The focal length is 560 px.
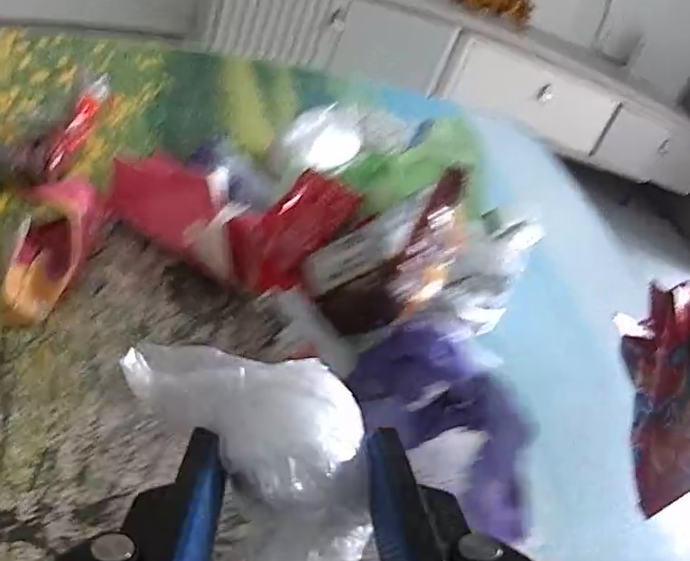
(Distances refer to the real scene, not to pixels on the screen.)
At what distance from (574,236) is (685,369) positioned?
0.232 m

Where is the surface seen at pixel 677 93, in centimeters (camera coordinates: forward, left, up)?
(189.3, -138.0, 76.8)

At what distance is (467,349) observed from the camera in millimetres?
183

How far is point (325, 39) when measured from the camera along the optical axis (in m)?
1.237

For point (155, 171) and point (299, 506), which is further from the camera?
point (155, 171)

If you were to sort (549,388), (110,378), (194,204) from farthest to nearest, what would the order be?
(549,388)
(194,204)
(110,378)

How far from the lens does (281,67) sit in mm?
436

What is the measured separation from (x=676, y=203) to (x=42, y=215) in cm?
227.1

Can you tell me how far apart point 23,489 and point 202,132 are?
0.239 m

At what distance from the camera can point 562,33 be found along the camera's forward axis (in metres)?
1.634

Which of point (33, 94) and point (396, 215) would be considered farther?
point (33, 94)

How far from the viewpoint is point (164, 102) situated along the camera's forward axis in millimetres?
337

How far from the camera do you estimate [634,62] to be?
169.0cm

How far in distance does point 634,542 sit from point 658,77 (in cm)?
216.1

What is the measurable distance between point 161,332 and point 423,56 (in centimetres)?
129.0

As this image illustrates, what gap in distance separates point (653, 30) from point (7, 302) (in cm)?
216.7

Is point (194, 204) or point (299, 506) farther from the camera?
point (194, 204)

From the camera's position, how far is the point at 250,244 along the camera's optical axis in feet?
0.707

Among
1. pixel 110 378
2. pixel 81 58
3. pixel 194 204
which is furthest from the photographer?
pixel 81 58

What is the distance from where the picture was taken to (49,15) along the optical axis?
4.222ft

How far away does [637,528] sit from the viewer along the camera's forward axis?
0.209m

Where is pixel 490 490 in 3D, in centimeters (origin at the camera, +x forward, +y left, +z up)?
(16.5, -4.8, -6.7)

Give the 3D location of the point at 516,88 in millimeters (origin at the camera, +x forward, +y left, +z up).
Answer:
(1435, -483, 535)
